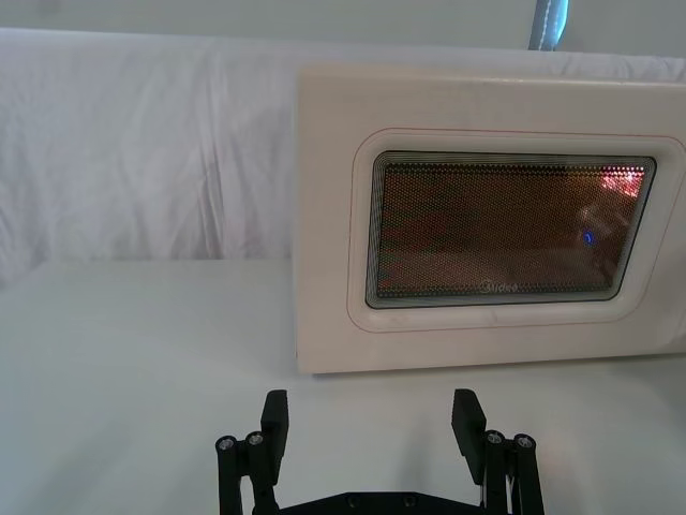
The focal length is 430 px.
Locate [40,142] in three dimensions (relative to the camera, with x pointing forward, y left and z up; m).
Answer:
(0.602, 0.438, 0.167)

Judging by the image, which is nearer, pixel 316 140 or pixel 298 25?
pixel 316 140

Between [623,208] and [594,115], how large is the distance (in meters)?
0.09

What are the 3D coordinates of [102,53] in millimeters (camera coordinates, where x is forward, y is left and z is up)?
(575, 333, 281)

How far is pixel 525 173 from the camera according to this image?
0.32 m

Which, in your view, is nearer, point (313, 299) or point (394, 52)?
point (313, 299)

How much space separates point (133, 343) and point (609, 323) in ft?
1.49

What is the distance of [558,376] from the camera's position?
38.2 cm

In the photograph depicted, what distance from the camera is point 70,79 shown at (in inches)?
22.86

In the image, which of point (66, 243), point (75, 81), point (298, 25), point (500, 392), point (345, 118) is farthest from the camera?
point (298, 25)

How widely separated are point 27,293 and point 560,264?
1.916ft

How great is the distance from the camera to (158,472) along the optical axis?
0.28 m

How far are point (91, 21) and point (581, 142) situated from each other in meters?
0.84

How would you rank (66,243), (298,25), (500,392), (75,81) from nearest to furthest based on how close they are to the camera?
(500,392)
(75,81)
(66,243)
(298,25)

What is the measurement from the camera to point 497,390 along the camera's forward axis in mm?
362

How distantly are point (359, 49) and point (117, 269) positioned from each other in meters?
0.46

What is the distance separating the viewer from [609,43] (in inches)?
35.02

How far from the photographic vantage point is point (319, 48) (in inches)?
23.88

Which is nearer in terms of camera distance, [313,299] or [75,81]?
[313,299]

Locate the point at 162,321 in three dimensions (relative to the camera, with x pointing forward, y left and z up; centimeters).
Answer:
(46.1, 20.0, -6.8)

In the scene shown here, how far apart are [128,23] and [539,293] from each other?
827mm

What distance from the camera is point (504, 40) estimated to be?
0.85 m

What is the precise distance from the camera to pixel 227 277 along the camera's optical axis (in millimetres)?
568
